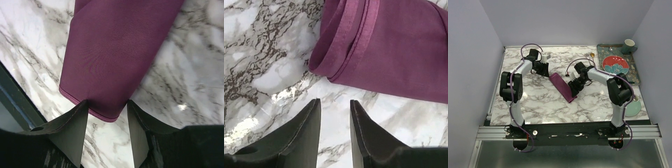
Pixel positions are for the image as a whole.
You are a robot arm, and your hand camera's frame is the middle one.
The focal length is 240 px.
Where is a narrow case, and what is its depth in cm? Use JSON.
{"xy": [416, 57], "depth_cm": 19.9}
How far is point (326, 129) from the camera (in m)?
0.21
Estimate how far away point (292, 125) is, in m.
0.10
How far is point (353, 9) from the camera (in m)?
0.15
